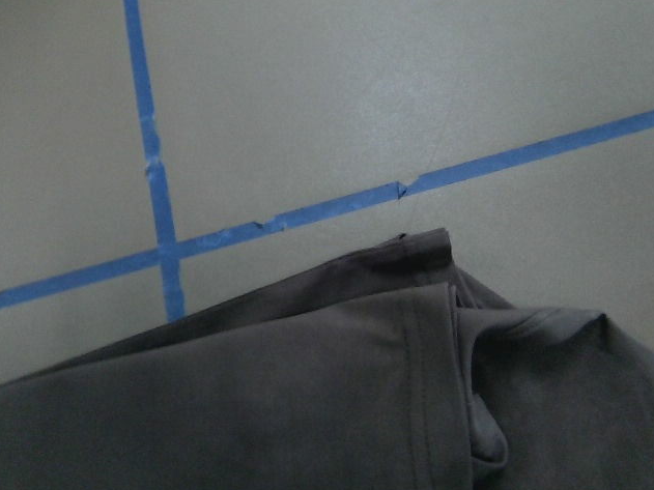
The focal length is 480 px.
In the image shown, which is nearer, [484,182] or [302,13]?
[484,182]

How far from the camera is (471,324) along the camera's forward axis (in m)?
0.211

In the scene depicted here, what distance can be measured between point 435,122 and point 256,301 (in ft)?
0.463

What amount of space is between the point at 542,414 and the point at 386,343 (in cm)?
7.1

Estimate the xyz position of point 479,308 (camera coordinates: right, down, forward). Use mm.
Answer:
(71, 29, 222)

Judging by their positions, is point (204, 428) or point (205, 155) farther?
point (205, 155)

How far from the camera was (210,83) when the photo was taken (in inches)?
11.68

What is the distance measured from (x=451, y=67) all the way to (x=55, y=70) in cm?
25.3

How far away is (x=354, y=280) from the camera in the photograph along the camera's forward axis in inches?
9.09

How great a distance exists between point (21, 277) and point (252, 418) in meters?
0.148

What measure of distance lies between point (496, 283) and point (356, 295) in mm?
68

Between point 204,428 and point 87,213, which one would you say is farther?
point 87,213

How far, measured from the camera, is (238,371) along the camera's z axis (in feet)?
0.705

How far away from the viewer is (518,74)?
279 mm

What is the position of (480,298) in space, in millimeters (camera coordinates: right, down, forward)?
(72, 25, 225)

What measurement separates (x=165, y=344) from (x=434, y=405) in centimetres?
12.6

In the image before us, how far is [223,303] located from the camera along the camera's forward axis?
0.760 ft

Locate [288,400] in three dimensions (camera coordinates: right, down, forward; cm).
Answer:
(-1.7, 6.7, 20.8)

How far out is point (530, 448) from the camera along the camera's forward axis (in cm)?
19.7

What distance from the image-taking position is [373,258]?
0.232m

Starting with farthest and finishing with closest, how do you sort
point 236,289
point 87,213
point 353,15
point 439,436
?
1. point 353,15
2. point 87,213
3. point 236,289
4. point 439,436

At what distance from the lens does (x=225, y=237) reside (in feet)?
0.825

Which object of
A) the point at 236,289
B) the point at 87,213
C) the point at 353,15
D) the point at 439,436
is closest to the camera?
the point at 439,436
